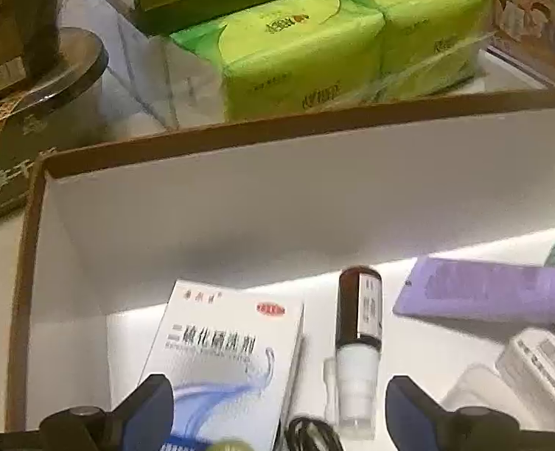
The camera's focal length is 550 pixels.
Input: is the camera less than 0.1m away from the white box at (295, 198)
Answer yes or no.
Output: No
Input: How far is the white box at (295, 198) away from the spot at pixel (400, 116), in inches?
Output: Around 2.5in
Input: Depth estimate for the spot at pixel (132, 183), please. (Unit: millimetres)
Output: Around 235mm
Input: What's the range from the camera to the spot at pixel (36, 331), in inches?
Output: Around 7.0in
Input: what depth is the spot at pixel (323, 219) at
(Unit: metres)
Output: Around 0.280m
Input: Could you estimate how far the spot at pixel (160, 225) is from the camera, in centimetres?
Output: Around 25.7cm
